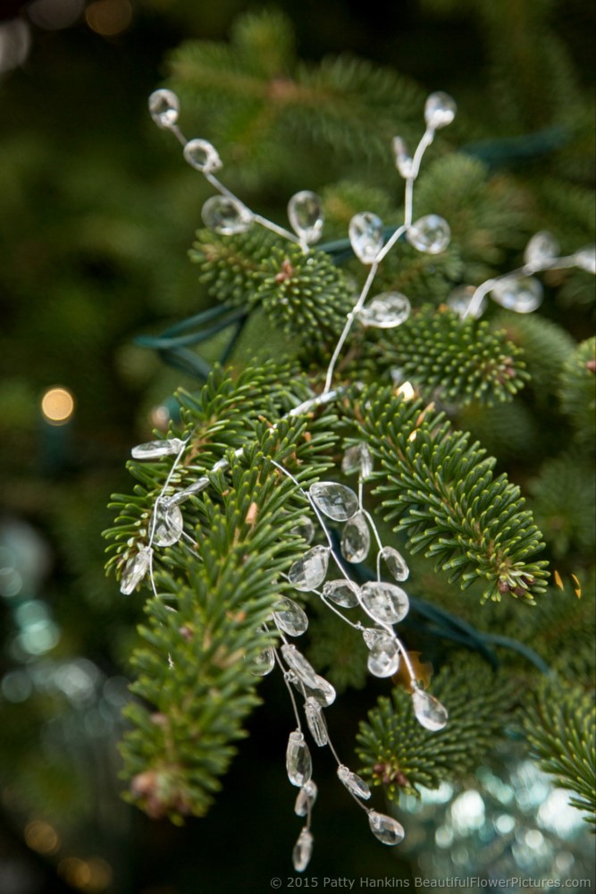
Sanity check: how long is the faceted crystal bead @ (298, 759) really?
close to 1.3 cm
